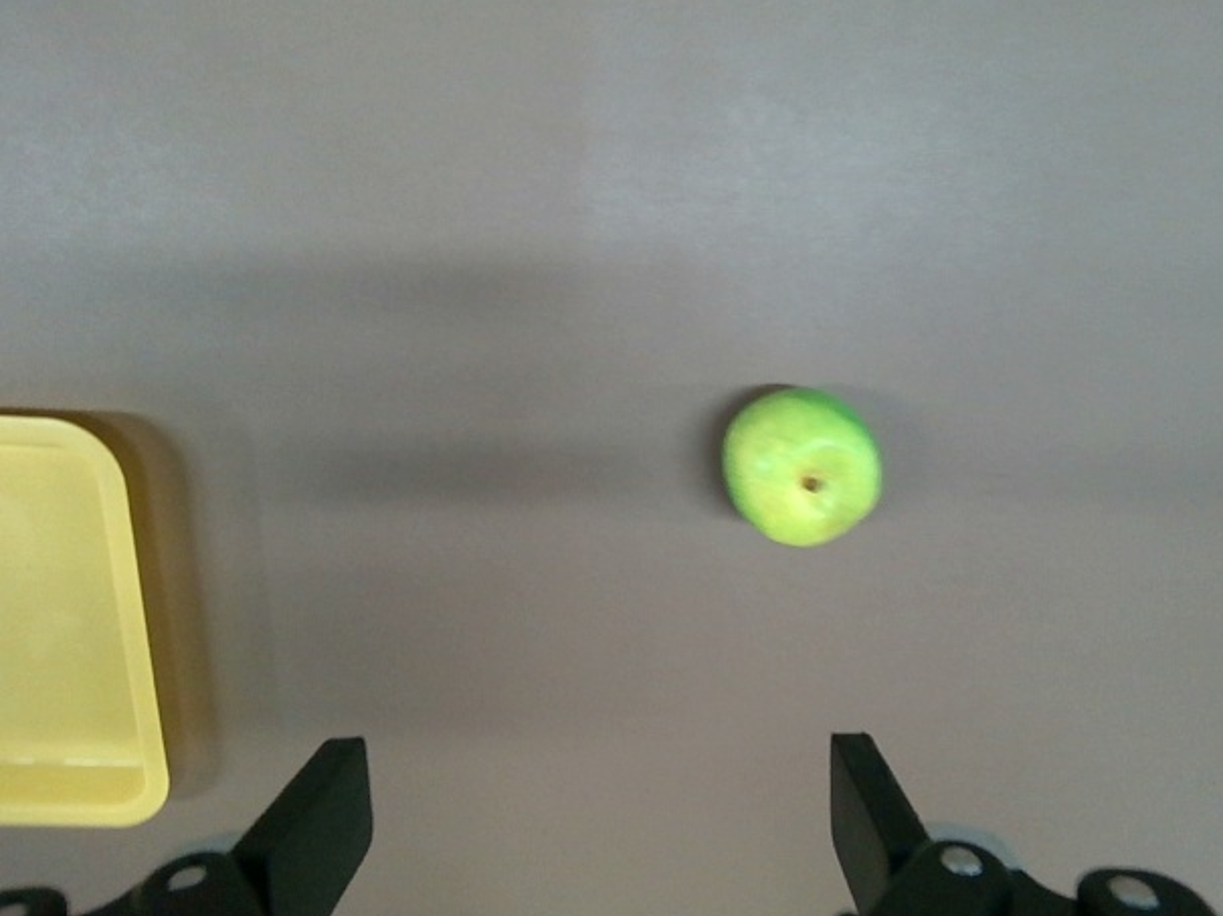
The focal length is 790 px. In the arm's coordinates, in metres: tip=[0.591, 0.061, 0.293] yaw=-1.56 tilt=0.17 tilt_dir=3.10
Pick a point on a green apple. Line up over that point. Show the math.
Green apple: at (801, 460)
Where the gripper would land: (631, 423)
Error right in the picture ≈ 0.085 m
Error up in the picture ≈ -0.005 m
Picture right, in the arm's axes = (cos(yaw), sin(yaw)) = (cos(-1.56), sin(-1.56)) = (0.011, -1.000)
Picture up, in the arm's axes = (-sin(yaw), cos(yaw)) = (1.000, 0.011)
Move = error right × picture right + error up × picture up = 0.085 × (0.011, -1.000) + (-0.005) × (1.000, 0.011) = (-0.004, -0.085) m
Goal = tip + move = (0.591, 0.061) + (-0.004, -0.085) = (0.587, -0.024) m
Distance to move = √((-0.004)² + (-0.085)²) = 0.085 m
Already lined up (within 0.02 m)? 0.085 ≥ 0.02, so no
